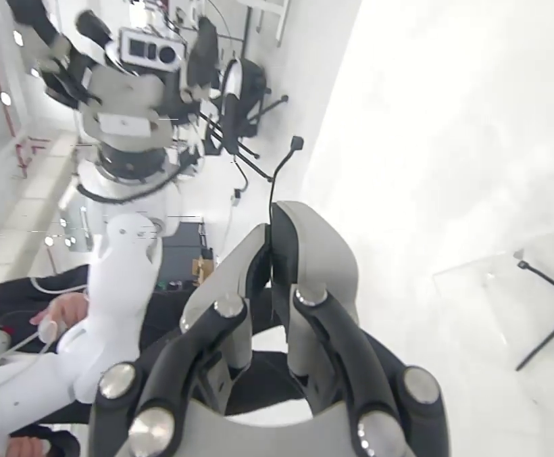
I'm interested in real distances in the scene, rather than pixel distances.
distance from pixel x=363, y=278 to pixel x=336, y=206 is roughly 10.1 centimetres
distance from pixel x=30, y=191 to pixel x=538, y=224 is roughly 661.4 centimetres
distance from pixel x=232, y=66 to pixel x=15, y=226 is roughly 463.5 centimetres
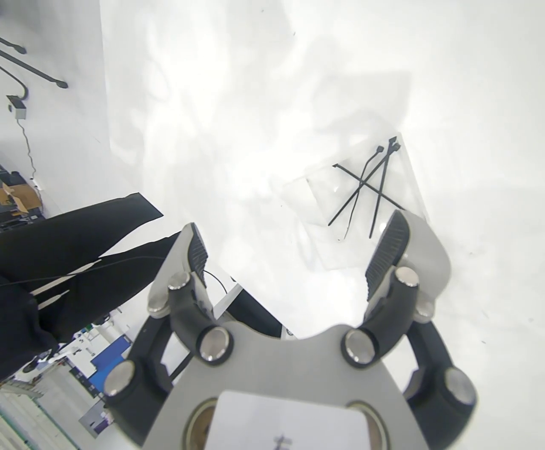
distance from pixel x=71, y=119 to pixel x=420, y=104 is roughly 267.1 centimetres
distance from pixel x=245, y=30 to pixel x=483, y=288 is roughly 30.2 centimetres
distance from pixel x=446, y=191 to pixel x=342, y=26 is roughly 14.4 centimetres
